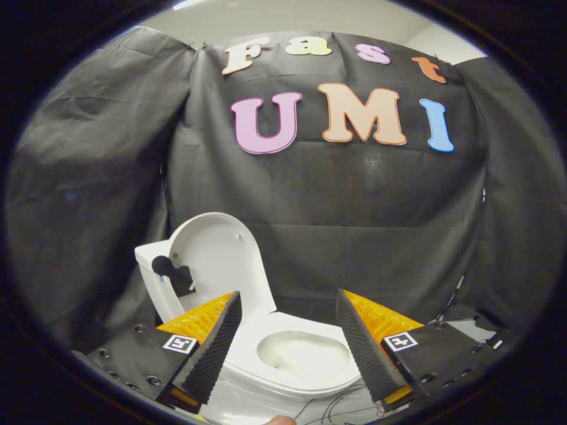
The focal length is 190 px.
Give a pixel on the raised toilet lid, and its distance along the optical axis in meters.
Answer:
(220, 260), 0.501 meters

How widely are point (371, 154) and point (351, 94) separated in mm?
302

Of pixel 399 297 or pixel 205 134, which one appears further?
pixel 205 134

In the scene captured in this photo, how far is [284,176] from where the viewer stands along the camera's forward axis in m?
0.736

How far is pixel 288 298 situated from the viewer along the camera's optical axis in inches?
30.91

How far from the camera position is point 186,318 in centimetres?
9.2

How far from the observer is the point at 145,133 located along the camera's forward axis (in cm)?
56.3

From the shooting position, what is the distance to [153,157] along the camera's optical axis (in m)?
0.658

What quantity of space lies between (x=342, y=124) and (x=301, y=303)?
868mm

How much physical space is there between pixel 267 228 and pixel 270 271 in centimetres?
21.5

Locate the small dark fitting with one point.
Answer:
(173, 274)

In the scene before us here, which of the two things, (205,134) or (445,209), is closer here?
(445,209)

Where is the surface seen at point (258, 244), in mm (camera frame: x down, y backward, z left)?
(152, -785, 102)

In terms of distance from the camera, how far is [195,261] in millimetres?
425

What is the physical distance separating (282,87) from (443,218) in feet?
3.133

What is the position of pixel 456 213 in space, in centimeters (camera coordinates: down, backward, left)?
(-0.7, -61.7, -78.1)

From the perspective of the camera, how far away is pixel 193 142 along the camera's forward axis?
2.584ft

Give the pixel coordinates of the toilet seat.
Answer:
(318, 386)

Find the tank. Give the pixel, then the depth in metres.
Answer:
[149, 260], 0.324 metres

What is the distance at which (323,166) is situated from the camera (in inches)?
27.41

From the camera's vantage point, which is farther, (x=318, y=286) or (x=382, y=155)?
(x=318, y=286)
